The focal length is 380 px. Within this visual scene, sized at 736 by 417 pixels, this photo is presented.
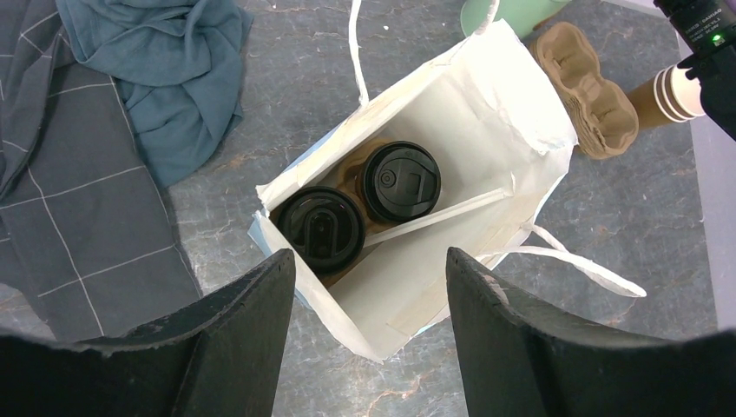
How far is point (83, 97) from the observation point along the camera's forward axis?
0.361 metres

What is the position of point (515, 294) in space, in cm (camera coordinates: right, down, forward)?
(3.7, 2.2, 9.7)

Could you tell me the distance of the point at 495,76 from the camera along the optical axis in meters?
0.297

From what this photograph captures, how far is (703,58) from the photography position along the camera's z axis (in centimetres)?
33.8

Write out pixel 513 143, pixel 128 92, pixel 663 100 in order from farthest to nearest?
1. pixel 663 100
2. pixel 128 92
3. pixel 513 143

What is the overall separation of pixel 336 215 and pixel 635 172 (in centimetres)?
59.1

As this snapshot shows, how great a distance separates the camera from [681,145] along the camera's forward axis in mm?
714

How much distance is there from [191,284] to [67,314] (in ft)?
0.368

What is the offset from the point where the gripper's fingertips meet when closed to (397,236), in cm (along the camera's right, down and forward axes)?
(2.8, 1.2, 28.0)

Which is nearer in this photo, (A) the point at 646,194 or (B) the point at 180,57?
(B) the point at 180,57

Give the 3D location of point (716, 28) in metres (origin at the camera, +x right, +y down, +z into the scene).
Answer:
(0.299, -0.159, 0.326)

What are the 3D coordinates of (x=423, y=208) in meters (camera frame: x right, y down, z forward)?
(0.051, -0.001, 0.393)

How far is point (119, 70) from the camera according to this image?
0.374m

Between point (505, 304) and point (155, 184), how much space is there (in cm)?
40.1

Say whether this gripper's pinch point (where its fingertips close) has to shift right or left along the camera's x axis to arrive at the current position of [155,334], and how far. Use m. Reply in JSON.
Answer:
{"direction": "left", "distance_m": 0.040}

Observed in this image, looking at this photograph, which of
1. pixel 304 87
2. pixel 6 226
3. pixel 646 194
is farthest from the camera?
pixel 646 194

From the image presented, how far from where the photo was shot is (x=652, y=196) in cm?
66.8

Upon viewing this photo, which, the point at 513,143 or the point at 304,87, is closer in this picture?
the point at 513,143

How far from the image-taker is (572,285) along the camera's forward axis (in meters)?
0.583

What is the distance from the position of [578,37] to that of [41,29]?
26.10 inches

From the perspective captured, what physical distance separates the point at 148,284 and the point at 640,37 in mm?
920

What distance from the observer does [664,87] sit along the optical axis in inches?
22.00

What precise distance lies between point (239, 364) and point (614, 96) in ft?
2.194

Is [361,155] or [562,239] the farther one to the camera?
[562,239]

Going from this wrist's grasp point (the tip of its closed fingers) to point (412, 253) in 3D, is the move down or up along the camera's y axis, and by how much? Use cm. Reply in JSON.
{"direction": "down", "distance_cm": 2.2}

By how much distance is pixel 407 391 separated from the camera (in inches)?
18.81

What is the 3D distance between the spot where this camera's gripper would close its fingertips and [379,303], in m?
0.155
